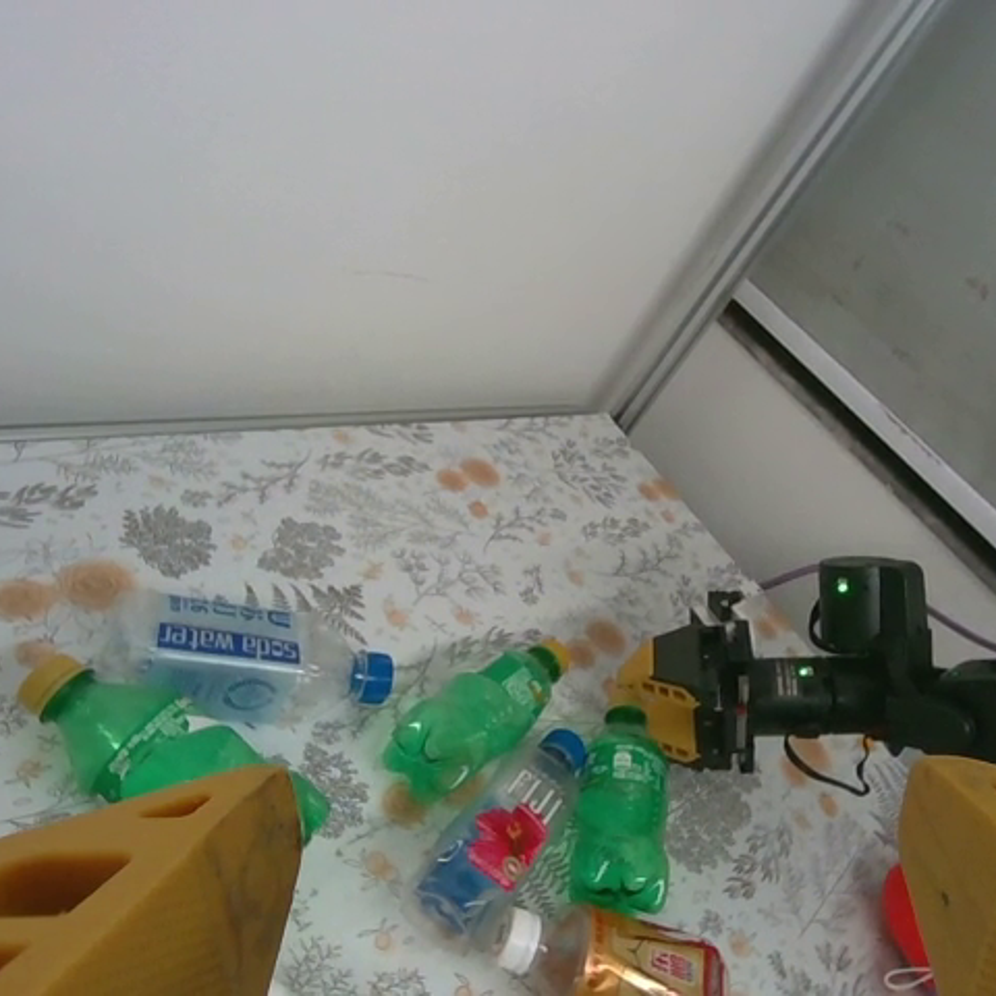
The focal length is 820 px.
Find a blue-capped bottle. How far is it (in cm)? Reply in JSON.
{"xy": [459, 897], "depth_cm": 41.9}
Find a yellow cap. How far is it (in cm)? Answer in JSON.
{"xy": [59, 669], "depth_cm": 40.4}
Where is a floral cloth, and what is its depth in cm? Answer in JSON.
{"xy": [451, 544], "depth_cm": 69.2}
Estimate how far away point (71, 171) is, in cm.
48.9
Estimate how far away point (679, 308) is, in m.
0.988
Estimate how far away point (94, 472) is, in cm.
55.3
